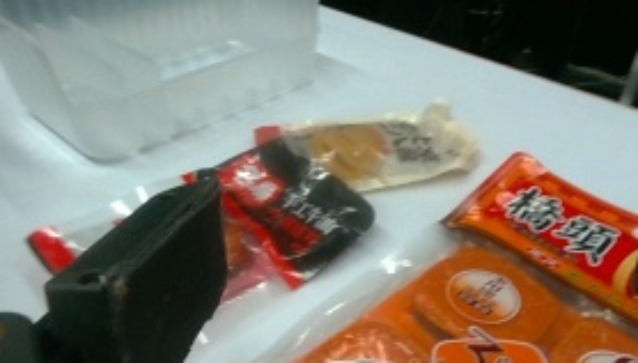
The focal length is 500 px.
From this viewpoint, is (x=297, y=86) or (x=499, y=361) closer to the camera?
(x=499, y=361)

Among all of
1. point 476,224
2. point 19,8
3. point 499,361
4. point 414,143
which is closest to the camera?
point 499,361

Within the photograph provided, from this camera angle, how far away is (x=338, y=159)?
34.5cm

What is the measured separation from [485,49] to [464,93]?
5.403 feet

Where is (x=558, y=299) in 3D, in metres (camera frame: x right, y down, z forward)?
(0.117, 0.058, 0.231)

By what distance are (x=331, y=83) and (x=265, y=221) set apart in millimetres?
223

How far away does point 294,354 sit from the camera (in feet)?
0.765

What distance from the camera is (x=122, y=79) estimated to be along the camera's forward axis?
360mm

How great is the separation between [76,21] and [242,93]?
15.0 cm

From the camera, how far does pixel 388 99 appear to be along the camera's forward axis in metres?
0.455

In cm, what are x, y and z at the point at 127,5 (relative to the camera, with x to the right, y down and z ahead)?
(-16.6, -15.4, 46.0)

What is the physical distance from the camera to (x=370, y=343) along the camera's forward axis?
0.710ft

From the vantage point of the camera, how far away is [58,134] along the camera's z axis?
394mm

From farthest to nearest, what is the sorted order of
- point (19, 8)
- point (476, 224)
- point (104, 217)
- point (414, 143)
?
point (19, 8)
point (414, 143)
point (104, 217)
point (476, 224)

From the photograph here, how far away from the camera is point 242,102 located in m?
0.424

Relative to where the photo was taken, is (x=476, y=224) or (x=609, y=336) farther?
(x=476, y=224)

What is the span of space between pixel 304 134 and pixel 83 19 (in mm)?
222

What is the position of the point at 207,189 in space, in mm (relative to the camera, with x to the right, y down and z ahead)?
(-17, 1, 80)

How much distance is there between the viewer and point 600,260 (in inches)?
10.39

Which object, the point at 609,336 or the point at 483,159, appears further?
the point at 483,159

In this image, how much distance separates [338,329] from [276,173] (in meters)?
0.121

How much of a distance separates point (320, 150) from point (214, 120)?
0.109 metres

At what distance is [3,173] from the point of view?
35.7 cm
